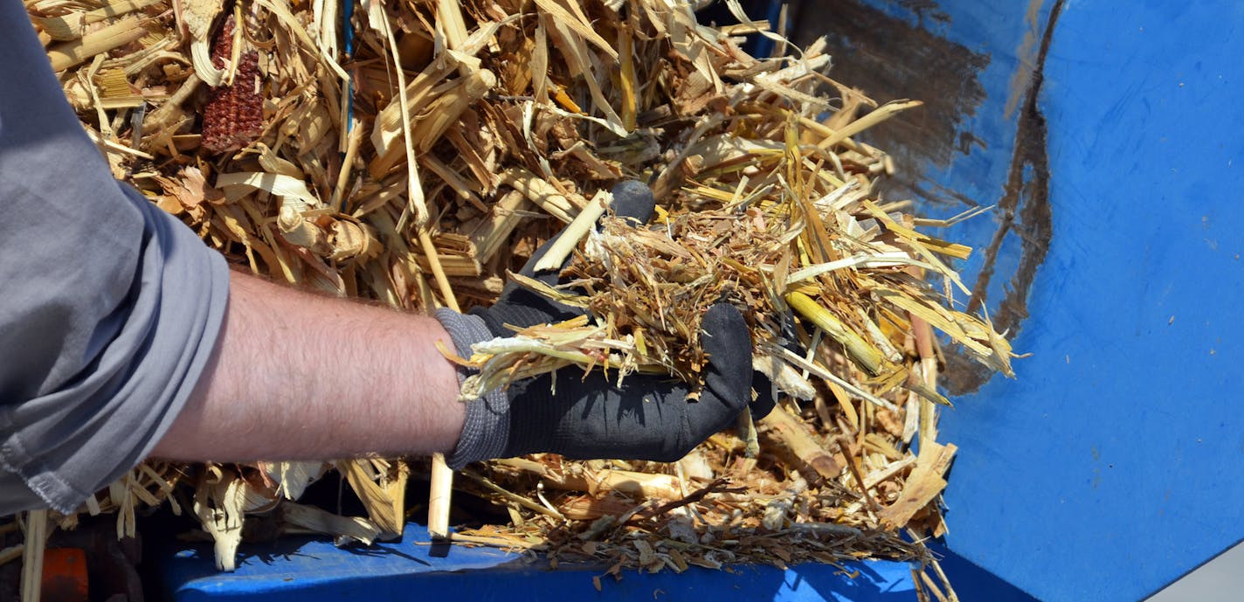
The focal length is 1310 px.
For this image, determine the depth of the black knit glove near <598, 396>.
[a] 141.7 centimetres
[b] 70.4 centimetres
b
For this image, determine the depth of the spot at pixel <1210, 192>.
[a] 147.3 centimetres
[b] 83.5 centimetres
b
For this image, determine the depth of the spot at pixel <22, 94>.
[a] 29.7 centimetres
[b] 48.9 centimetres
b
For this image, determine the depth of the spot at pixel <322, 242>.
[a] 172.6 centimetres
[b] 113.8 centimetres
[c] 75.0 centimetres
c
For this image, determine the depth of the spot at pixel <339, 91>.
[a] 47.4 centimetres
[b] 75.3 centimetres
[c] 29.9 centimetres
b
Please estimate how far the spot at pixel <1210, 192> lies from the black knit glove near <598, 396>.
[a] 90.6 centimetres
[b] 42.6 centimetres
b
